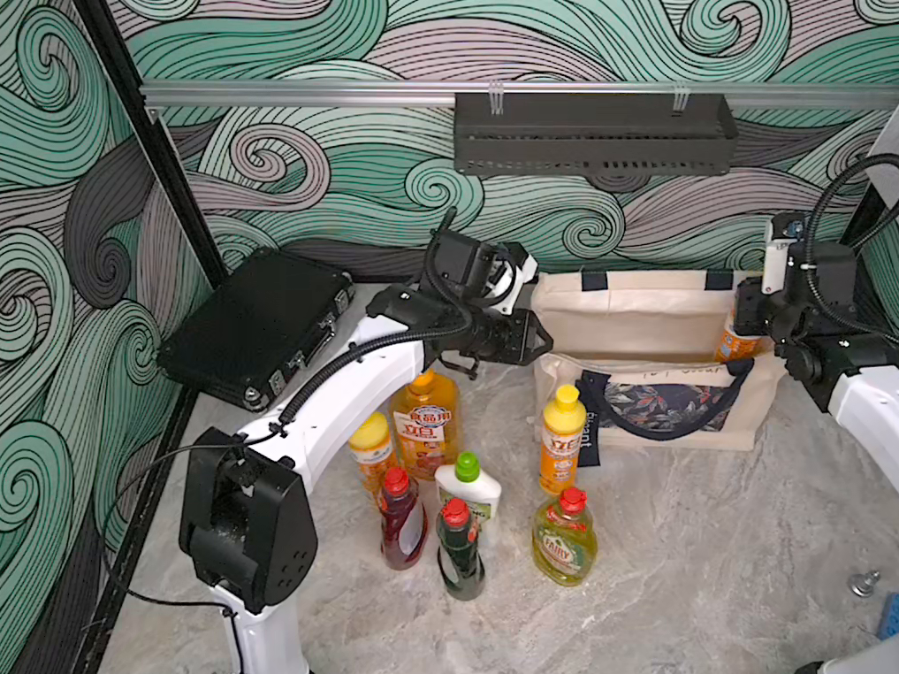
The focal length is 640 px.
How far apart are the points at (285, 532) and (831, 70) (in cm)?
97.8
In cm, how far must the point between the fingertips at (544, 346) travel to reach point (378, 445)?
24.8
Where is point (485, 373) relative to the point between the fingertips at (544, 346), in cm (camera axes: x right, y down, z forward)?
-8.3, 5.2, 25.6
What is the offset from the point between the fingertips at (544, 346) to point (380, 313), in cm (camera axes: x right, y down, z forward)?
-17.5, -3.6, -23.3
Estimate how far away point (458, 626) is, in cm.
83.2
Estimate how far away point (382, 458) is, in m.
0.822
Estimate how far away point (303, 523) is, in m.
0.495
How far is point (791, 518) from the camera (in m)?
0.927
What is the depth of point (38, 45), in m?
0.793
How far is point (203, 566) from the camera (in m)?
0.510
